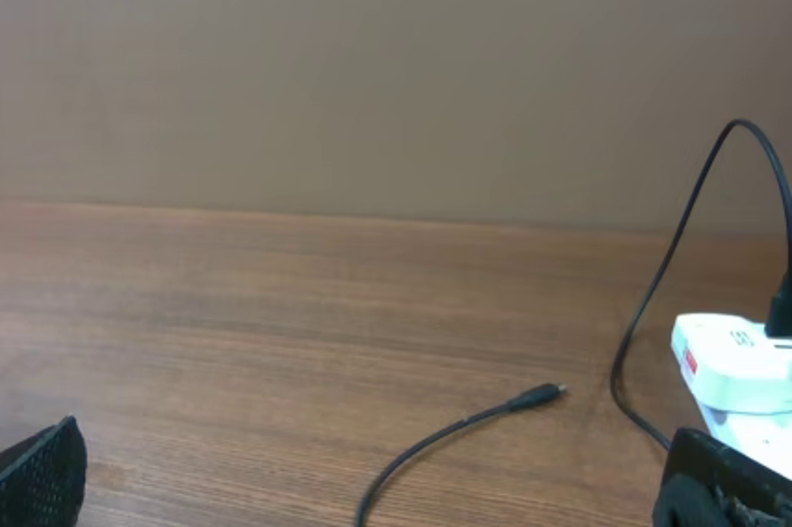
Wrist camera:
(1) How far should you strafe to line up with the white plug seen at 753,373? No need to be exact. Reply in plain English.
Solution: For the white plug seen at 753,373: 8 in to the right.
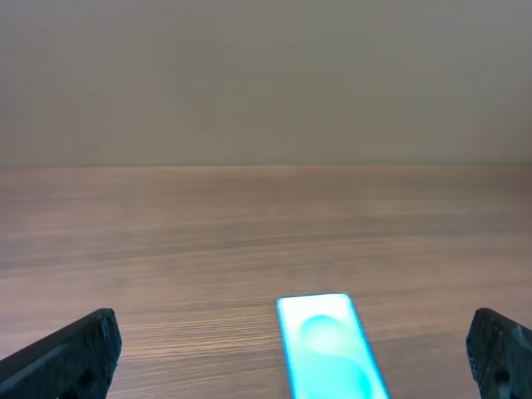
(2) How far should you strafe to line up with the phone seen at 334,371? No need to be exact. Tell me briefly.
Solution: For the phone seen at 334,371: 1 in to the right.
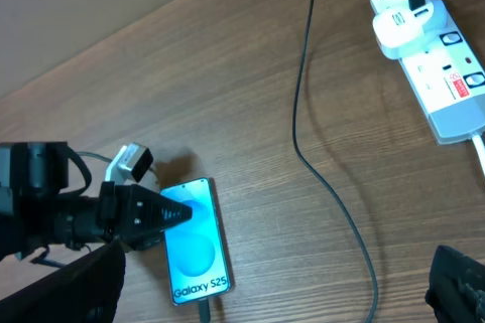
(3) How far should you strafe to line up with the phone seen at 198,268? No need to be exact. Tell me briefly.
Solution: For the phone seen at 198,268: 4 in to the left.
